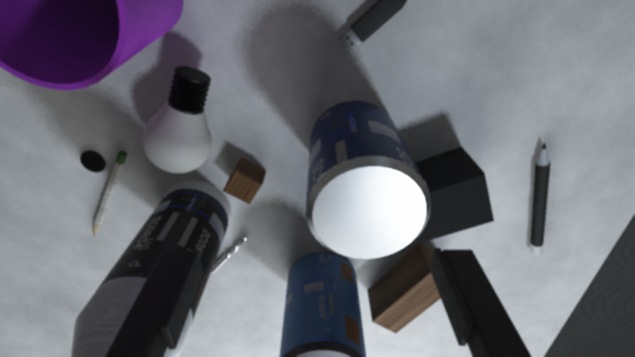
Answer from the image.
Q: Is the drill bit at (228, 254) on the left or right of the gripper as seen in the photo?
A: Pretty sure it's left.
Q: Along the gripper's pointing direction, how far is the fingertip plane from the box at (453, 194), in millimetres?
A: Looks like 115 mm.
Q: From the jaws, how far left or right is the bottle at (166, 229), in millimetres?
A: From here, 111 mm to the left.
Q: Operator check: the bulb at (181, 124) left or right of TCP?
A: Left, I think.
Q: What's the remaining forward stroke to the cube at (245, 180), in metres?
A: 0.14 m from the fingertips.
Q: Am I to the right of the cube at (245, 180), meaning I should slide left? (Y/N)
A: Y
